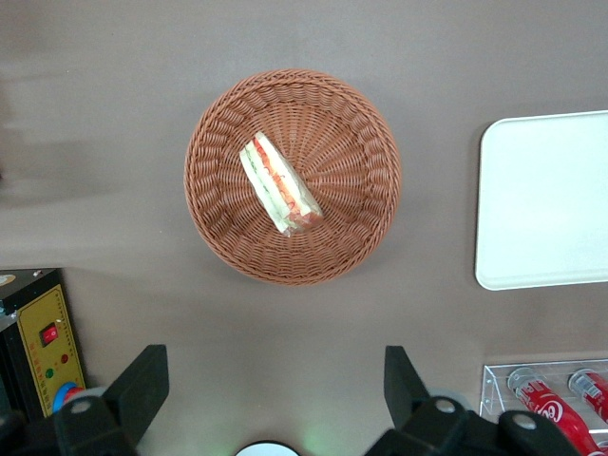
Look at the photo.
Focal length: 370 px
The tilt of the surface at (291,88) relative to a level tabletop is 67°.
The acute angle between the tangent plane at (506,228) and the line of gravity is 90°.
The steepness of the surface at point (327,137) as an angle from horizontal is 5°.
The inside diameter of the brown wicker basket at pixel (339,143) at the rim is 0.27 m.
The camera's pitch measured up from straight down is 15°.
